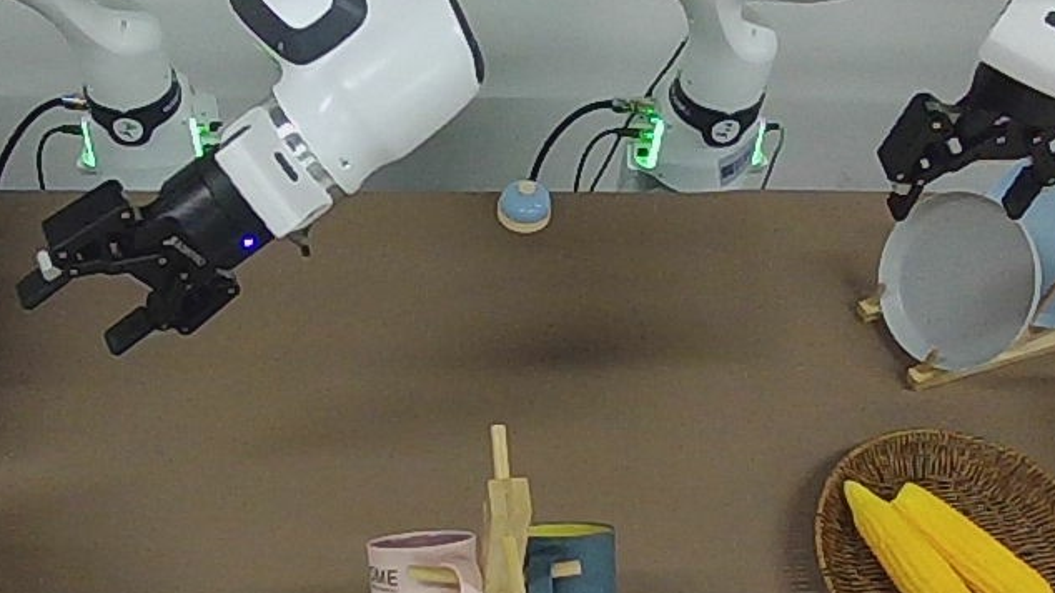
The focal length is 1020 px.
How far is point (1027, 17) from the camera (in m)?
0.603
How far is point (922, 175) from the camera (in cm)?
73.8
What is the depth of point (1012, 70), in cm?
60.6
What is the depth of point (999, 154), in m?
0.726
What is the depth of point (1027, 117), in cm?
66.9
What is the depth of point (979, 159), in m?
0.729
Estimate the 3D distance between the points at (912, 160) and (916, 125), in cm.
2.7
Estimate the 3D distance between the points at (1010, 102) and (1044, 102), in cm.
1.9
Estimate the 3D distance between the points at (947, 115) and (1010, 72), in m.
0.096
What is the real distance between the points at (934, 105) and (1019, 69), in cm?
9.8
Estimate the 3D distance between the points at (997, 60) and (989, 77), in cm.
7.6
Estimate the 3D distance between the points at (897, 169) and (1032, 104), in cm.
9.4
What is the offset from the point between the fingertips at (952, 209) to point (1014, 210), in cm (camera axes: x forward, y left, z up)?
-0.6, -4.4, -0.2
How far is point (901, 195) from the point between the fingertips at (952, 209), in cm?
5.8
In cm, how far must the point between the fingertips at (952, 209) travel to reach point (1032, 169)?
5.9
